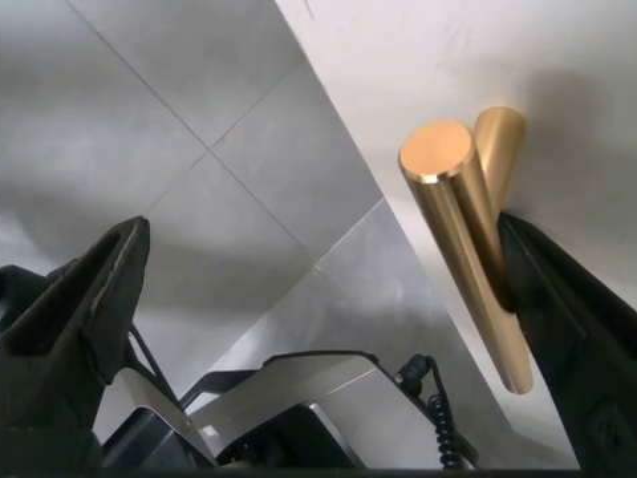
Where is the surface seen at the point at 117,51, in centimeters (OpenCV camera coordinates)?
(-25.7, -24.0, 52.9)

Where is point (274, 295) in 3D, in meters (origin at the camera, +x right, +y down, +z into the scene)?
(-0.101, 0.124, 0.945)

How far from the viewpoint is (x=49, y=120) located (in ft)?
1.783

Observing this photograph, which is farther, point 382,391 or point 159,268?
point 159,268

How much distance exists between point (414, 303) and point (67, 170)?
2.065ft

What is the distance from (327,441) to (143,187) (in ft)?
1.472

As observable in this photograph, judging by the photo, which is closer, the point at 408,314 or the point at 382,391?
the point at 382,391

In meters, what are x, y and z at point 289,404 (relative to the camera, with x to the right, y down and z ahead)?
(-0.038, 0.214, 0.556)

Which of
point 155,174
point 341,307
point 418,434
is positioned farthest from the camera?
point 341,307

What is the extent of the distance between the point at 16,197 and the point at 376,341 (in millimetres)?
646

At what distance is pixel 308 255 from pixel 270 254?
0.096m

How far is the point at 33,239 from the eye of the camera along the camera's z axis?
628 millimetres

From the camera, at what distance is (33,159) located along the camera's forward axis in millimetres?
563

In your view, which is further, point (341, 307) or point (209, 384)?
point (341, 307)

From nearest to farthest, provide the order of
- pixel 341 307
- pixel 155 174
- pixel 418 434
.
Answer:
pixel 418 434, pixel 155 174, pixel 341 307

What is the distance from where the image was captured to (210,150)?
0.663m

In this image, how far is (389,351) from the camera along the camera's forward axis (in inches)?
31.89

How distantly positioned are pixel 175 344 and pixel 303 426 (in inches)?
17.10

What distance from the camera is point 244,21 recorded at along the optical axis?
0.576 m

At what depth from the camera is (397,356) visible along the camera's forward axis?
31.43 inches

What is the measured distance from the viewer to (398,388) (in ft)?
1.738

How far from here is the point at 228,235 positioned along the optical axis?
78.5 cm

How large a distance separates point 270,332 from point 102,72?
60.8 cm
